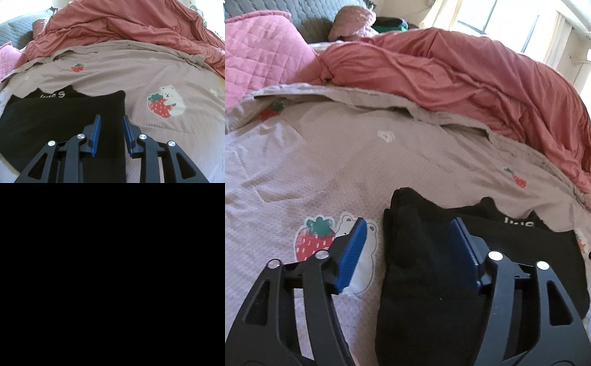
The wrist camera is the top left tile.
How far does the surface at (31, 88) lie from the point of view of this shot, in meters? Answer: The camera is 0.29 meters from the surface at (31, 88).
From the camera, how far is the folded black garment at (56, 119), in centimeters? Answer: The camera is 17 centimeters from the folded black garment at (56, 119).
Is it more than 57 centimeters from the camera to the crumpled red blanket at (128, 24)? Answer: No.
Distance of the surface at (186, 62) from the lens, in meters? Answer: It's 0.33 meters away.
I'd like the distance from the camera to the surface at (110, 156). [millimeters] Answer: The surface at (110, 156) sits about 117 millimeters away.
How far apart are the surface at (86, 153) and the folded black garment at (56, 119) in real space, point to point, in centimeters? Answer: Approximately 14 centimeters.
